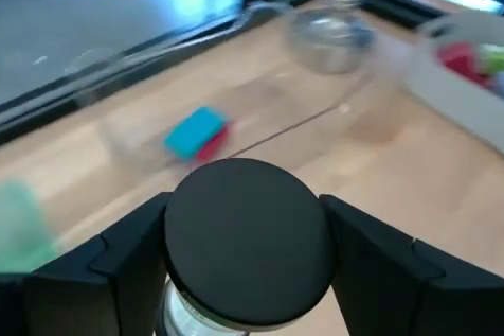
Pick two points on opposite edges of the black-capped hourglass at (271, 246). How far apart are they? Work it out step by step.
True span ≈ 4.3 cm
Edges: (166, 246), (333, 246)
Span in pixels = 333 − 166 = 167 px
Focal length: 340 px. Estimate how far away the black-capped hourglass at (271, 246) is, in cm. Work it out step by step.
Distance from the camera = focal length × true span / span in pixels = 340 × 4.3 / 167 = 8.8 cm
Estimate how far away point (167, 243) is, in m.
0.087
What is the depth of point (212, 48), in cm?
53.6
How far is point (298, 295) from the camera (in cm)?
8.3
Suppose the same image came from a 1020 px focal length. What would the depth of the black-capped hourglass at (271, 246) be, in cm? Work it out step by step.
Distance from the camera = focal length × true span / span in pixels = 1020 × 4.3 / 167 = 26.3 cm
